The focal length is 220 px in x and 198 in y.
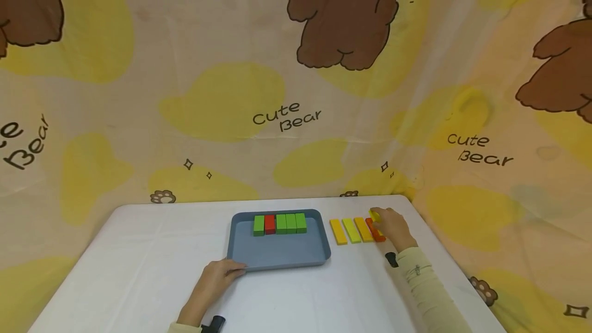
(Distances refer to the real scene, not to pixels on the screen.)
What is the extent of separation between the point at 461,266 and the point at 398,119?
1.631 ft

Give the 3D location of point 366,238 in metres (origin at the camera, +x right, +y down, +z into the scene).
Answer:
(0.206, 0.246, 0.668)

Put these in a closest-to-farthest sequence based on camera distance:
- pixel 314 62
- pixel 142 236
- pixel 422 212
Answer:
1. pixel 314 62
2. pixel 142 236
3. pixel 422 212

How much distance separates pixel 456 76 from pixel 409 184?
43.5 centimetres

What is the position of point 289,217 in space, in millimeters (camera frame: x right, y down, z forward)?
(-31, 180, 683)

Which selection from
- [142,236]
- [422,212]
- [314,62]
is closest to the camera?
[314,62]

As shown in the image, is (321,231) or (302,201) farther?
(302,201)

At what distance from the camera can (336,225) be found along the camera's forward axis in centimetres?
69.3

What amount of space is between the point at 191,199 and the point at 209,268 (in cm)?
31.8

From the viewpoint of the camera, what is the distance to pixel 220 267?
48.0cm

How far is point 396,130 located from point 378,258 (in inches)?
17.01

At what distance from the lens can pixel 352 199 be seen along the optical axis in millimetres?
802

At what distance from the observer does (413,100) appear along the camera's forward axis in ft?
2.083

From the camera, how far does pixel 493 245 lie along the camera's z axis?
1.814ft

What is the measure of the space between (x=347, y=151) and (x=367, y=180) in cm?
17.3

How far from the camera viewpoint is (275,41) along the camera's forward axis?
0.464m

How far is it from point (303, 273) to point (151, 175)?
533 mm

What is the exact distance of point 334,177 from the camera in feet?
2.449

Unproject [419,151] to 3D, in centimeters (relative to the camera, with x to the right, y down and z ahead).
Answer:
(40.9, -5.4, 74.2)

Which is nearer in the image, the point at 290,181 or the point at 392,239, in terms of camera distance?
the point at 392,239

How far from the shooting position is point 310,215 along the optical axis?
70.9 cm

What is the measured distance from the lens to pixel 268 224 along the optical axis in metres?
0.656
